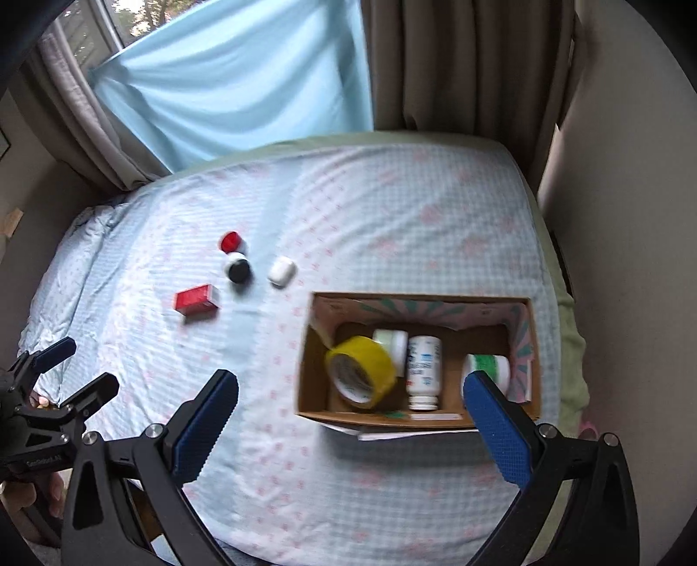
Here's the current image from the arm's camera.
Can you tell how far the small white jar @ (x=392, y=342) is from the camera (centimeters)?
About 36.1 centimeters.

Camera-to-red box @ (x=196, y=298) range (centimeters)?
About 49.5 centimeters.

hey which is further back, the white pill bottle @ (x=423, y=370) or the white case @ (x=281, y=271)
The white case.

